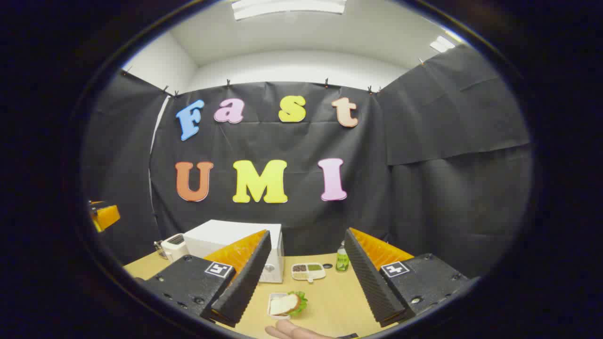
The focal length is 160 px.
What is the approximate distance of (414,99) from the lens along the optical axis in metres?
0.654

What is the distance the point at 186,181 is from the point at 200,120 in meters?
0.495

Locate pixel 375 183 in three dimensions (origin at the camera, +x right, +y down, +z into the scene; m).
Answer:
(0.484, 0.081, 0.934)

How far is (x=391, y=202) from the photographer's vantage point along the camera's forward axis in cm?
89.9

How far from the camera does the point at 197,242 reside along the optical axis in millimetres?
439

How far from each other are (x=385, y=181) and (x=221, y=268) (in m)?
1.059

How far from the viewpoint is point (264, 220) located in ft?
2.876

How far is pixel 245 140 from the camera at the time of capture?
0.925 m

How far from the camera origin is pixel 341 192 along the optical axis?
0.912 metres

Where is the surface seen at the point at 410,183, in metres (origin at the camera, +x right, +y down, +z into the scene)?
(0.648, 0.076, 0.745)

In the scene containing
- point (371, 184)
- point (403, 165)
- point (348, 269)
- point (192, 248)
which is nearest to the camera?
point (192, 248)

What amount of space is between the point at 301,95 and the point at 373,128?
1.974 feet

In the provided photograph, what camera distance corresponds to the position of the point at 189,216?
0.789 meters

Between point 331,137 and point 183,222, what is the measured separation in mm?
1254

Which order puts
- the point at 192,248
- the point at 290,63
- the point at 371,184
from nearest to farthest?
the point at 192,248
the point at 371,184
the point at 290,63

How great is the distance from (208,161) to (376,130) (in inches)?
47.66

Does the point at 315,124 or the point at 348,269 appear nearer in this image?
the point at 348,269

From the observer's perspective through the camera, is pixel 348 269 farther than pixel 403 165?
No

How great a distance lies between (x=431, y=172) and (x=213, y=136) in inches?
53.85

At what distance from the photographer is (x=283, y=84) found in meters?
0.970

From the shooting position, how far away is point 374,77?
1.179 m

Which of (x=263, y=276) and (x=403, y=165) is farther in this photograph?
(x=403, y=165)

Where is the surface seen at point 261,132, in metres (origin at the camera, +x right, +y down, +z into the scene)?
(-0.277, -0.306, 0.943)
